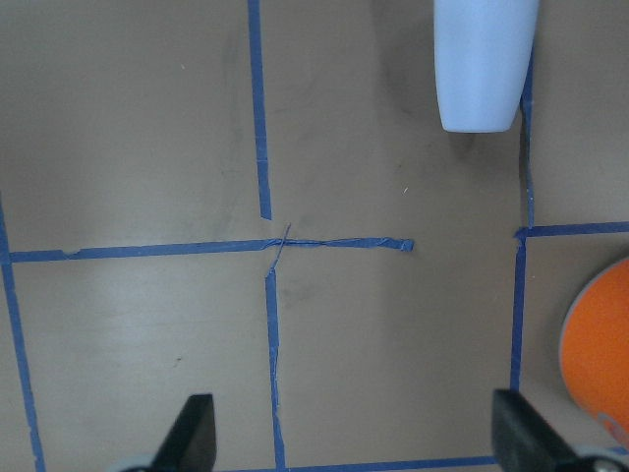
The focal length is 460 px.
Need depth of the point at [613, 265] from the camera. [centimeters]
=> 42 cm
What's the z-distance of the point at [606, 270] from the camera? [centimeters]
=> 42 cm
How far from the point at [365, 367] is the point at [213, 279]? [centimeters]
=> 17 cm
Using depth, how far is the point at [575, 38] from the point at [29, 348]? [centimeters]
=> 57 cm
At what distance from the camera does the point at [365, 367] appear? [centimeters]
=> 45 cm
